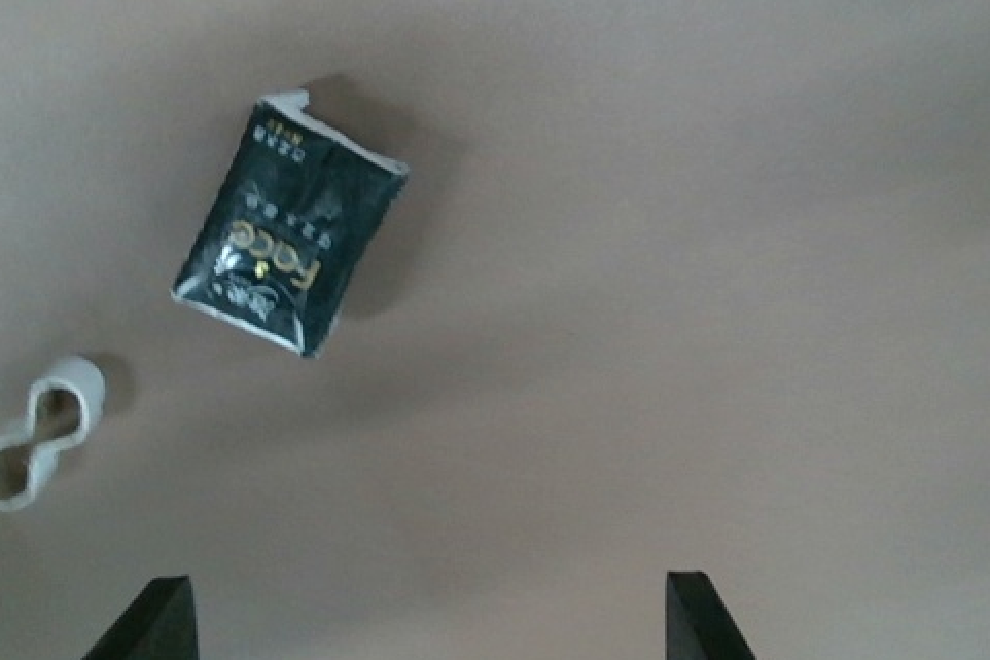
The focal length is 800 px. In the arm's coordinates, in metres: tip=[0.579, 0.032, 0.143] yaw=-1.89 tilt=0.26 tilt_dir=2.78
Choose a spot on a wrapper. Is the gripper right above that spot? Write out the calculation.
Wrapper: pixel (291, 227)
Where the gripper would land: (455, 312)
Offset right in the picture ≈ -0.052 m
Offset up in the picture ≈ 0.042 m
Picture right, in the arm's axes = (cos(yaw), sin(yaw)) = (cos(-1.89), sin(-1.89)) = (-0.314, -0.949)
Picture up, in the arm's axes = (-sin(yaw), cos(yaw)) = (0.949, -0.314)
Move = offset right · picture right + offset up · picture up = -0.052 · (-0.314, -0.949) + 0.042 · (0.949, -0.314) = (0.056, 0.036) m
Target = tip + move = (0.579, 0.032) + (0.056, 0.036) = (0.635, 0.068) m
Distance to move = √(0.056² + 0.036²) = 0.067 m
Lined up (within 0.02 m)? 0.067 ≥ 0.02, so no
